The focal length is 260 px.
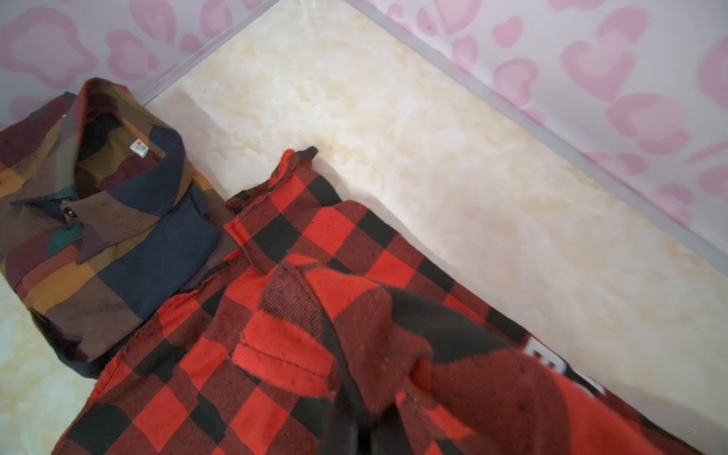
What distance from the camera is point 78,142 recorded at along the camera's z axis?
26.6 cm

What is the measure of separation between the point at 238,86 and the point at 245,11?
194 millimetres

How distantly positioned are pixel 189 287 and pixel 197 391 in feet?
0.30

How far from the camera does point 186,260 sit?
0.25 metres

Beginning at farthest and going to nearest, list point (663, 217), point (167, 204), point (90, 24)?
1. point (90, 24)
2. point (663, 217)
3. point (167, 204)

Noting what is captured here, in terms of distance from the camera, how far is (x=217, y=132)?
1.114 ft

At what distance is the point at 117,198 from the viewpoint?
25.7 centimetres

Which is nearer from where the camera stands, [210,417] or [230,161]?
[210,417]

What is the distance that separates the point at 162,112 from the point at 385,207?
1.070ft

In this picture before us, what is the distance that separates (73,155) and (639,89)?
57.2 cm

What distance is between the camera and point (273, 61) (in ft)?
1.21

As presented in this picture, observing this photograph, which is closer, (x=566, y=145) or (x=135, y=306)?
(x=135, y=306)

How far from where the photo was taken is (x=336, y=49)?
0.37 metres

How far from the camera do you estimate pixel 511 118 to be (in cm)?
33.5

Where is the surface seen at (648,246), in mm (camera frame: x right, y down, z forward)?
(313, 19, 287)

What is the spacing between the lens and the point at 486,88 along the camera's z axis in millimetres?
354

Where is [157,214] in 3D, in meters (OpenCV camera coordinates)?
(-0.221, -0.013, 0.275)

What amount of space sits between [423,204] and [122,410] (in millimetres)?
362

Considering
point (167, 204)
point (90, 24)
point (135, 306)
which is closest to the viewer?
point (135, 306)

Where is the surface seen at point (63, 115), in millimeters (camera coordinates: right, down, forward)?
(-357, -124, 305)

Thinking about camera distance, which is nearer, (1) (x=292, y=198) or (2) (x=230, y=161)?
(1) (x=292, y=198)

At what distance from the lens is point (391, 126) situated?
33.6 centimetres

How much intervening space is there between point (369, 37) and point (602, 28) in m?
0.27
